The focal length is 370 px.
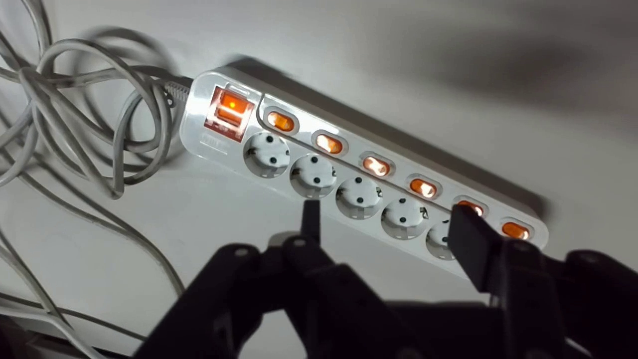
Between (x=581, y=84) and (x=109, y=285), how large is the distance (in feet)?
1.687

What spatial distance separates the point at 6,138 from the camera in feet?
1.105

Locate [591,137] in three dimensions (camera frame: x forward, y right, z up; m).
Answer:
(0.301, 0.223, 0.036)

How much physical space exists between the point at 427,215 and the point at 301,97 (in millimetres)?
146

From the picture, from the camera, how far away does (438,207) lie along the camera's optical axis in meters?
0.295

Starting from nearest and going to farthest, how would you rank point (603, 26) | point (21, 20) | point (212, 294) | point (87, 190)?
point (212, 294), point (603, 26), point (21, 20), point (87, 190)

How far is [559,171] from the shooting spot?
315mm

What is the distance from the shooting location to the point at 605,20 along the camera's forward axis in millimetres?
269

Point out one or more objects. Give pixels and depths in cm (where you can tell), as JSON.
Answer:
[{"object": "sockets", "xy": [351, 197], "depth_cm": 31.2}, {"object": "cable", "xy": [118, 167]}]

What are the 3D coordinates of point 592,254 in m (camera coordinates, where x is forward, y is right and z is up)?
(0.118, 0.088, -0.023)

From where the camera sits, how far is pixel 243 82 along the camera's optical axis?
0.283m

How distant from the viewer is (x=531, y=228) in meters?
0.296

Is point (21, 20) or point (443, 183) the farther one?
point (21, 20)

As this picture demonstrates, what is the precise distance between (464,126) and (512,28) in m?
0.081

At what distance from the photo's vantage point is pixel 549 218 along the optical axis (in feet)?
1.086

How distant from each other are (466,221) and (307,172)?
0.180 metres

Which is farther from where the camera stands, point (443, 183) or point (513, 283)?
point (443, 183)

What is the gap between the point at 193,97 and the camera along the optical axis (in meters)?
0.287
